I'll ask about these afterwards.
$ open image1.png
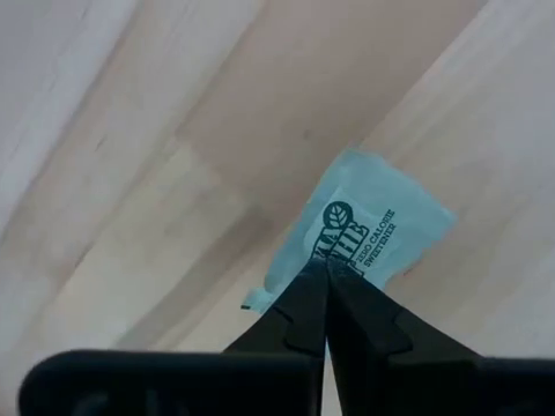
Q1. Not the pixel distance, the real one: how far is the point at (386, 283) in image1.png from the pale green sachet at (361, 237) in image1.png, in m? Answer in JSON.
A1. {"estimate_m": 0.019}

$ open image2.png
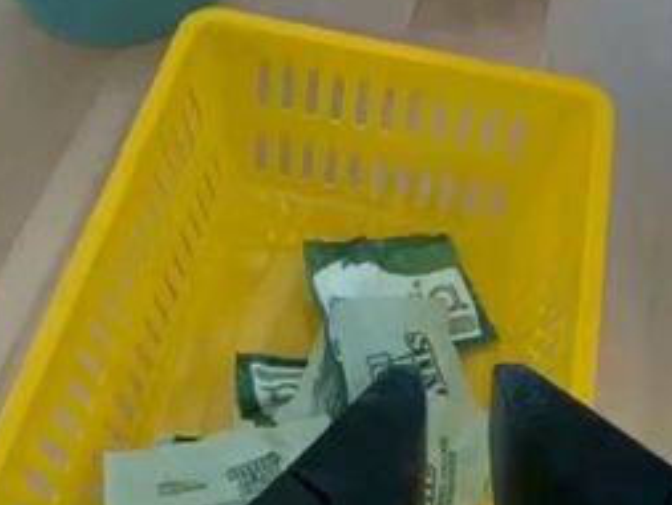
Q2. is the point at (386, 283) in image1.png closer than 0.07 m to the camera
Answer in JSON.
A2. {"estimate": false}

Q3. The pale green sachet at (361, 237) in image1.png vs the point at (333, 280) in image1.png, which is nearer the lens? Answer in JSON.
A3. {"estimate": "point at (333, 280) in image1.png"}

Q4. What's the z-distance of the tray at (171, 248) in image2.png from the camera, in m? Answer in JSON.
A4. {"estimate_m": 0.224}

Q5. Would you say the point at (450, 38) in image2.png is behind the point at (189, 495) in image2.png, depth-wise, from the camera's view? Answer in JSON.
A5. {"estimate": true}

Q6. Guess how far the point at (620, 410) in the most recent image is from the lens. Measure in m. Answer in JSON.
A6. {"estimate_m": 0.231}

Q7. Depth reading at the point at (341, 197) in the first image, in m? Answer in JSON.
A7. {"estimate_m": 0.112}

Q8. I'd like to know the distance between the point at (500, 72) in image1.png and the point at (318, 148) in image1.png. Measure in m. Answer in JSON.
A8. {"estimate_m": 0.055}

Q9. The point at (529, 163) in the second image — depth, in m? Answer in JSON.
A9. {"estimate_m": 0.235}

